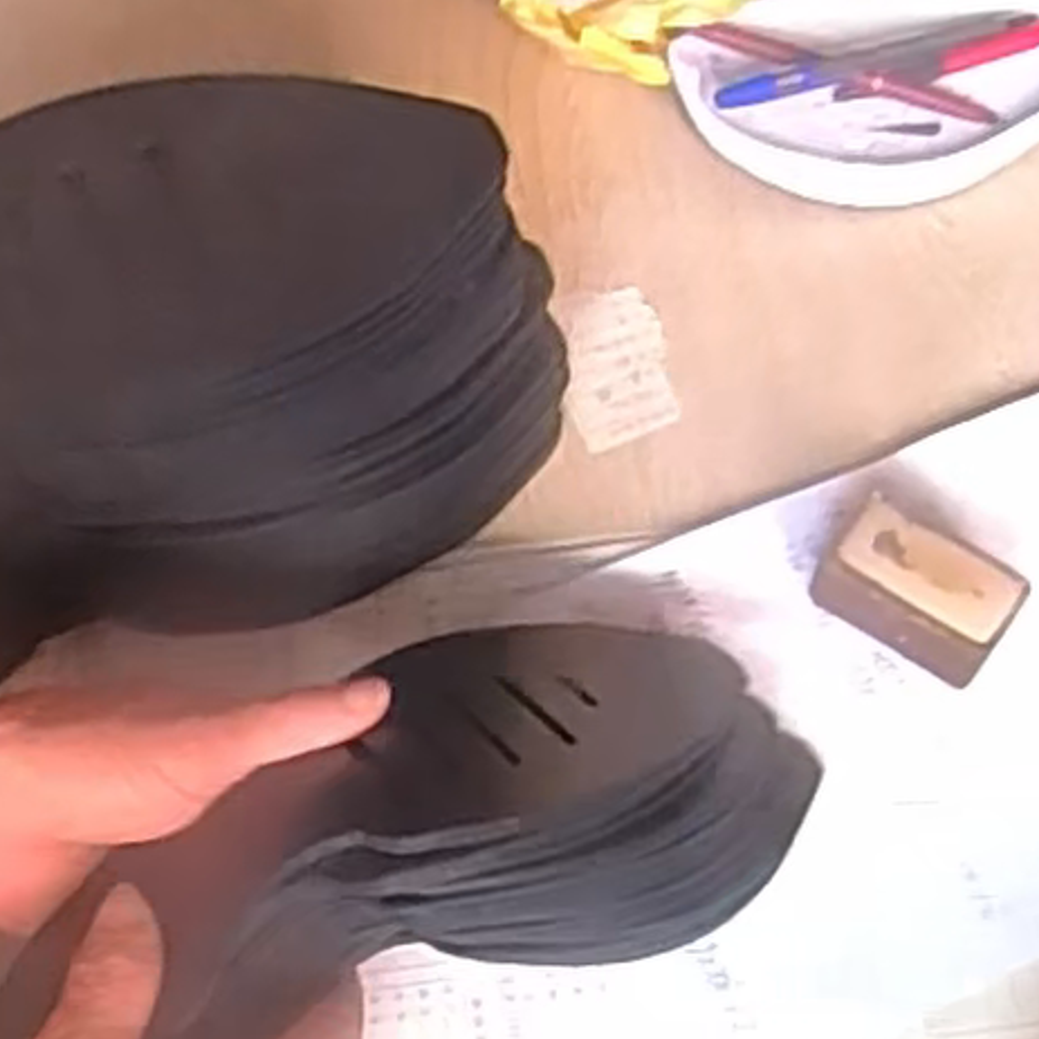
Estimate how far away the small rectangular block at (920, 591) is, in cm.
53.5
